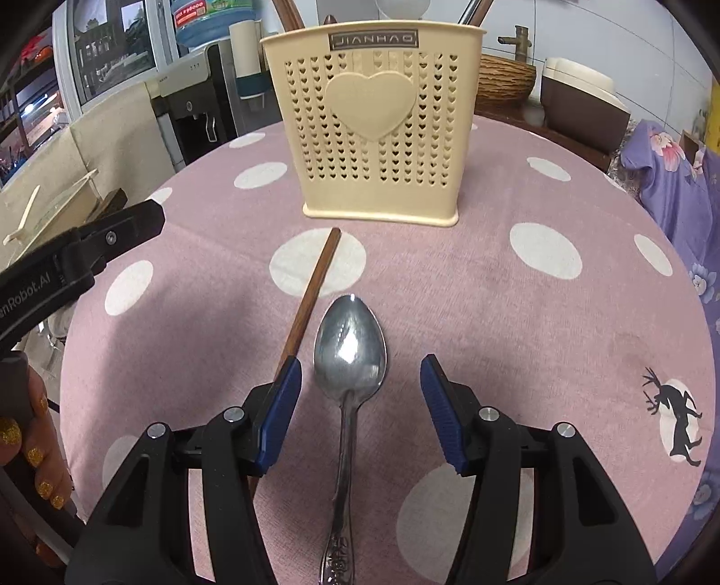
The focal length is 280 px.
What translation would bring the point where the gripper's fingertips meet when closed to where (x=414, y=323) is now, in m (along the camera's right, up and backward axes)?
(0.029, 0.018, -0.026)

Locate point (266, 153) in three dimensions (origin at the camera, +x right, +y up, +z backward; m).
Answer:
(-0.136, 0.198, -0.350)

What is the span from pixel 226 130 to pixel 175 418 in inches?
29.74

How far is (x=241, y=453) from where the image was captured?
6.3 cm

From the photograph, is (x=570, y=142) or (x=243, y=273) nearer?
(x=243, y=273)

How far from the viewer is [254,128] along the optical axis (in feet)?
2.241

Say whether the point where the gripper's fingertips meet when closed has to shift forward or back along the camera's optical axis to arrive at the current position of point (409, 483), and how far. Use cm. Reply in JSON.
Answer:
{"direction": "back", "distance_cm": 3.0}

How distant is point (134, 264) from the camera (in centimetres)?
21.8

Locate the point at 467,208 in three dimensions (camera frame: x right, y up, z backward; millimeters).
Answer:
(94, 72, -226)

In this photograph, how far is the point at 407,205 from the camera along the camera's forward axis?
20.5 cm

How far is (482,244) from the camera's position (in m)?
0.195

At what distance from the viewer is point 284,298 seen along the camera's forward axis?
174mm

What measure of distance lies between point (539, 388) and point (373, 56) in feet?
0.688

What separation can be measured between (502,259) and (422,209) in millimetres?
72

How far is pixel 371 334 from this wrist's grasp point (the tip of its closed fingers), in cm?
1.6

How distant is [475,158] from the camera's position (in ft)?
0.981

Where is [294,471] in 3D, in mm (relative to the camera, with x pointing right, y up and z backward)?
(-31, -84, -106)

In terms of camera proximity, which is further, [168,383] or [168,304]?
[168,304]

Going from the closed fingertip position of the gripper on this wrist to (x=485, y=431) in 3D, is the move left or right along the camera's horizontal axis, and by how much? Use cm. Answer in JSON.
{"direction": "right", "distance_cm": 3.6}

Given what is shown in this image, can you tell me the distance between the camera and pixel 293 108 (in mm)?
155

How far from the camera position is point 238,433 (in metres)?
0.069

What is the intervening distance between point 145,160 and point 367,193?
0.929 m

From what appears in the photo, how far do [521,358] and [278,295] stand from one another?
15.4 centimetres

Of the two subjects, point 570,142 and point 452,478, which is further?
point 570,142

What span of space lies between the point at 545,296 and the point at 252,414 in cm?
18.3

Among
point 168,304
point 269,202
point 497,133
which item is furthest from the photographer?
point 497,133

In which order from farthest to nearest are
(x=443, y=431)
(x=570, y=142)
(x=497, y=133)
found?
(x=570, y=142) > (x=497, y=133) > (x=443, y=431)
